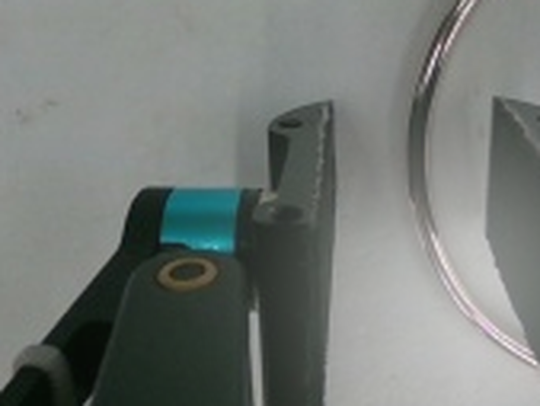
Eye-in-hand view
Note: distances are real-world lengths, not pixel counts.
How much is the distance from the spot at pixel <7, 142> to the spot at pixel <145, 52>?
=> ~1.1 inches
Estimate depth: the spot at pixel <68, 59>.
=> ~4.3 inches
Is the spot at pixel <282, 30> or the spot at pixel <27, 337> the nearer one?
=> the spot at pixel <282, 30>
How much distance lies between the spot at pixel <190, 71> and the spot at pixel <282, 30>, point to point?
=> ~0.6 inches
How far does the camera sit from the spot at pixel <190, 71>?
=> ~4.2 inches
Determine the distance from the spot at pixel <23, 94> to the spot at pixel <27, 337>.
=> ~1.6 inches
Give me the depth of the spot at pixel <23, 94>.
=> ~4.4 inches
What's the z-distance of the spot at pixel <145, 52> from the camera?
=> ~4.2 inches
